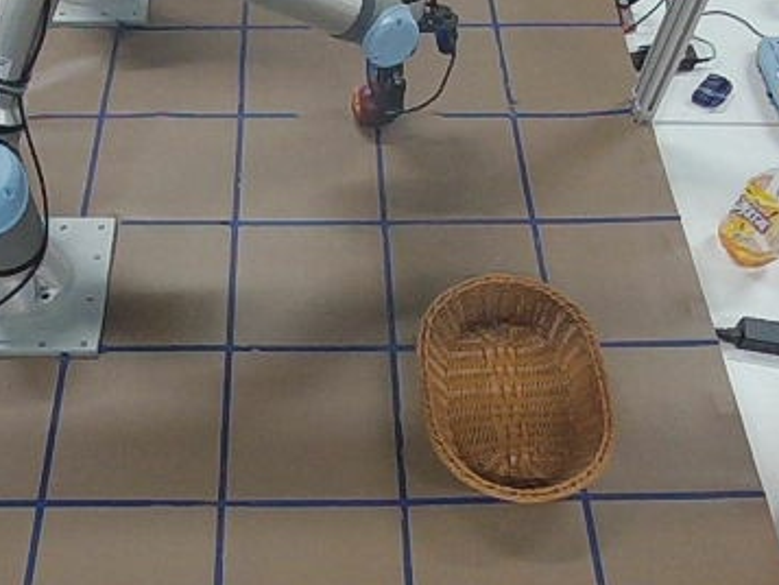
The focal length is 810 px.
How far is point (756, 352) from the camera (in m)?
1.257
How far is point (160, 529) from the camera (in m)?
1.046
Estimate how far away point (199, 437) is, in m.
1.110
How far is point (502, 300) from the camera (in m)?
1.175
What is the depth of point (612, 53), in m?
1.496
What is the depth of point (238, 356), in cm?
117.2
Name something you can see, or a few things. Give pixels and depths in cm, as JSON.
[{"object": "brown wicker basket", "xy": [518, 387], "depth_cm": 111.9}, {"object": "yellow juice bottle", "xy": [762, 221], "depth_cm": 127.3}]
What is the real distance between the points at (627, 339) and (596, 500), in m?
0.267
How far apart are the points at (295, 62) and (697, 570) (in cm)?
108.8
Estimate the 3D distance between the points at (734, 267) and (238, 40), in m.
0.972
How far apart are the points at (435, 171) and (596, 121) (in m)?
0.313
